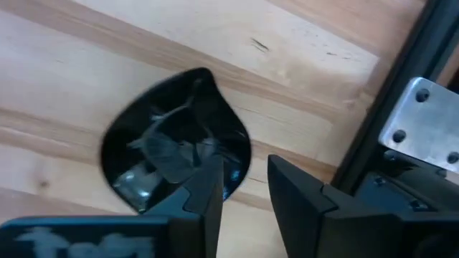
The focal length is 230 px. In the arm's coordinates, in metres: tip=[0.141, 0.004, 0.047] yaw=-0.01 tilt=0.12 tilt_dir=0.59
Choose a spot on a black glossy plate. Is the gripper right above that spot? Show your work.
Black glossy plate: at (179, 126)
Spot straight below the gripper: (236, 131)
Error right in the picture ≈ -0.038 m
Error up in the picture ≈ 0.005 m
Picture right, in the arm's axes = (cos(yaw), sin(yaw)) = (cos(-0.01), sin(-0.01)) = (1.000, -0.010)
Picture up, in the arm's axes = (-sin(yaw), cos(yaw)) = (0.010, 1.000)
Move = error right × picture right + error up × picture up = -0.038 × (1.000, -0.010) + 0.005 × (0.010, 1.000) = (-0.038, 0.005) m
Target = tip + move = (0.141, 0.004) + (-0.038, 0.005) = (0.103, 0.009) m
Distance to move = √((-0.038)² + 0.005²) = 0.038 m
Lined up (within 0.02 m)? 0.038 ≥ 0.02, so no
